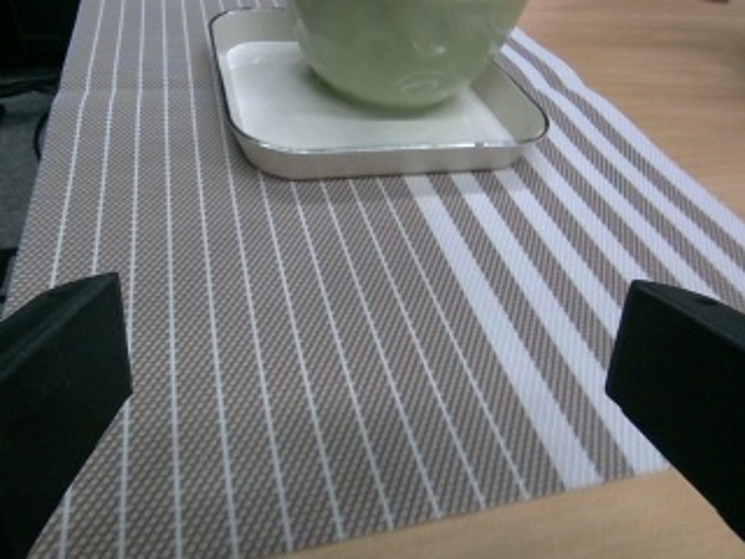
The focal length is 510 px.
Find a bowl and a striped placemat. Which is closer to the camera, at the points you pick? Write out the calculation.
Bowl: pixel (403, 52), depth ≈ 22.0 cm
Striped placemat: pixel (317, 350), depth ≈ 16.0 cm
Compare the depths: 16.0 < 22.0
Answer: striped placemat
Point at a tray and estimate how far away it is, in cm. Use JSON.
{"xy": [375, 131], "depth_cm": 24.6}
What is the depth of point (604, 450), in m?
0.145
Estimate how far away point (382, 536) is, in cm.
12.4
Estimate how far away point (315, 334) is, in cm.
16.4
